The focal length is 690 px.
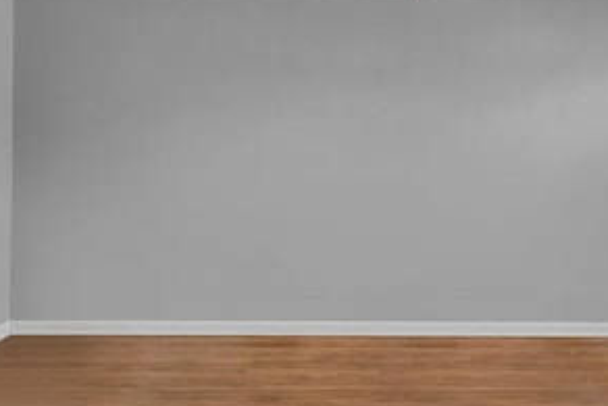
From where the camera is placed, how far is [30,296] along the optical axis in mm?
4952

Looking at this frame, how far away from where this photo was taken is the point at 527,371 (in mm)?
3918

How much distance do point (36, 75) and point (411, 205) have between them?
2737mm

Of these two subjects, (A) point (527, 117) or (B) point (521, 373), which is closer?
(B) point (521, 373)

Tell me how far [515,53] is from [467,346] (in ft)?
6.84

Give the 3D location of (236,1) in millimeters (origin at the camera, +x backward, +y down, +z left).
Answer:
(-4963, -1389, 455)

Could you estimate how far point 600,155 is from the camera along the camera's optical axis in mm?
4823

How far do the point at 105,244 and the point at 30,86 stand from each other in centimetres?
119

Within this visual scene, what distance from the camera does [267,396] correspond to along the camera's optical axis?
3513 mm

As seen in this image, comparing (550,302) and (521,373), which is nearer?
(521,373)

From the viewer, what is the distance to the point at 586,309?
4802 millimetres

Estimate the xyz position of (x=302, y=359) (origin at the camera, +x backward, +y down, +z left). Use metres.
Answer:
(-4.25, 0.97, 0.00)

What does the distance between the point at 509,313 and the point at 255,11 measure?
2.77m

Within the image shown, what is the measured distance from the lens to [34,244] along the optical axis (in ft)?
16.3

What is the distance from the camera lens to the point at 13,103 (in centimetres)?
498

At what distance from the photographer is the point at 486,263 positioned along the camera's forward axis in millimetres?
4852

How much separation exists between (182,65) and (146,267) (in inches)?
56.3

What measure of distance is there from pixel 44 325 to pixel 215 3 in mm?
2534

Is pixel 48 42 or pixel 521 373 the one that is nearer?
pixel 521 373

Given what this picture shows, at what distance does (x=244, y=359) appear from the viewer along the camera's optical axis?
4266 mm

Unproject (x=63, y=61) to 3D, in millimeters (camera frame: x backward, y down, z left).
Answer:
(-4983, -960, 1637)
